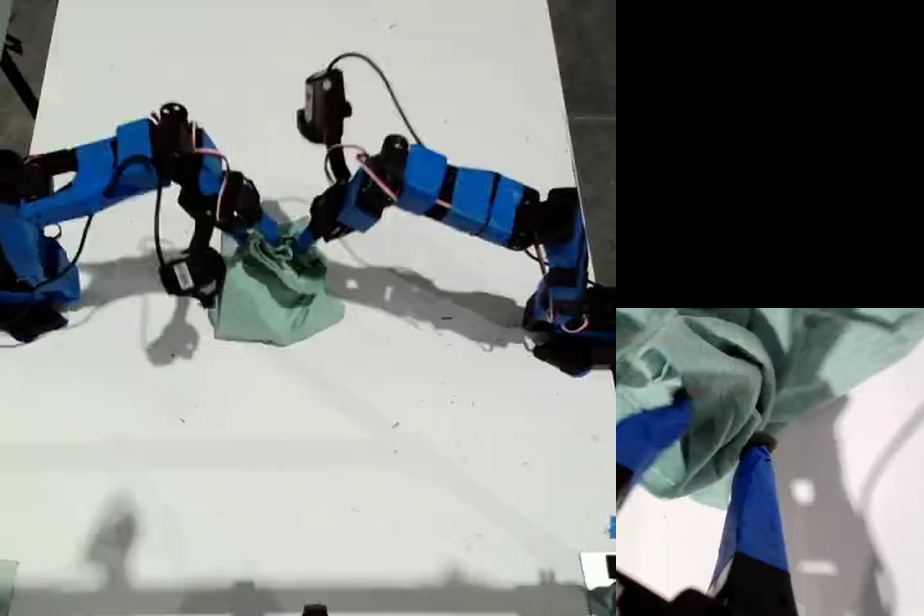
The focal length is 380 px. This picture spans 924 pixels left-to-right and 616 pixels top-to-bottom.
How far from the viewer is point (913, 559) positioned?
259 mm

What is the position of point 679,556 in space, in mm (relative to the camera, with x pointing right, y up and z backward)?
(-76, -80, -317)

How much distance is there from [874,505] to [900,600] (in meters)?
0.07

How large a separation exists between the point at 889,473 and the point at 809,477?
50 mm

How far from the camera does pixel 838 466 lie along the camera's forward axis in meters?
0.26

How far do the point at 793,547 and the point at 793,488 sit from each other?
0.151 feet

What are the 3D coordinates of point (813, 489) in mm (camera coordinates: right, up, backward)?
(30, -19, -266)

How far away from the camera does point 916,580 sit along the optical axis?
0.26m

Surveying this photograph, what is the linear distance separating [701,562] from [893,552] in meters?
0.15

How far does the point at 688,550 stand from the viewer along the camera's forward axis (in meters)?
0.31

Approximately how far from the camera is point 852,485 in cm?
25.8

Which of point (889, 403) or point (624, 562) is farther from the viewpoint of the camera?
point (624, 562)

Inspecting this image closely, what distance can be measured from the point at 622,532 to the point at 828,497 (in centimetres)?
18.4

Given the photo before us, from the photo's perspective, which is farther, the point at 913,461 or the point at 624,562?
the point at 624,562

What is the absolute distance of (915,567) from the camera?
0.850 ft

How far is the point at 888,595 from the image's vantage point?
10.60 inches

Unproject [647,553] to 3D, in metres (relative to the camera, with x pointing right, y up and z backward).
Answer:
(-0.106, -0.079, -0.326)

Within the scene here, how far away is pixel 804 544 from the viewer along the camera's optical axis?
0.919 feet

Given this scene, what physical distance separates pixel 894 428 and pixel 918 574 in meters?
0.10

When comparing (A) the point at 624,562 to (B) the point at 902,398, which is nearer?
(B) the point at 902,398

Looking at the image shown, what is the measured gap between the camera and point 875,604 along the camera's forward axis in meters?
0.27
